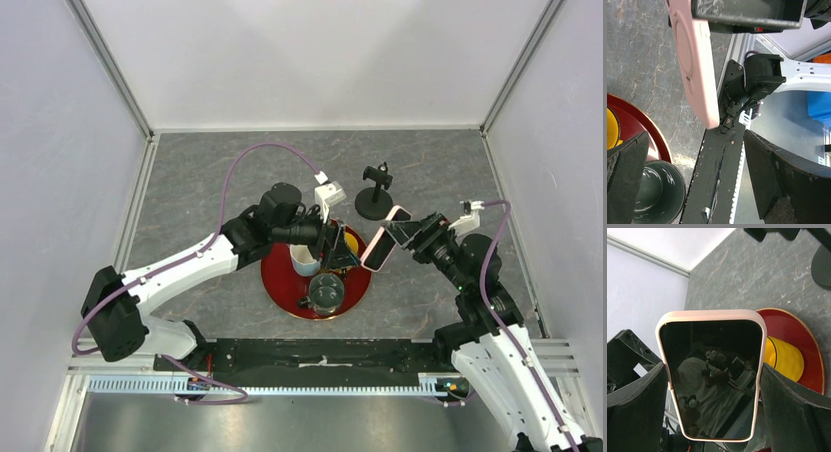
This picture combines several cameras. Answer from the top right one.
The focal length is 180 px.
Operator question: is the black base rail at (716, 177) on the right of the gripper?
Yep
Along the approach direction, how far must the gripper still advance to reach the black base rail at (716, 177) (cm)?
About 6.7 centimeters
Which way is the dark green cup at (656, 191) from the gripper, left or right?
Left
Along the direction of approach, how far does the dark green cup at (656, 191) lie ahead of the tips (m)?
About 0.017 meters
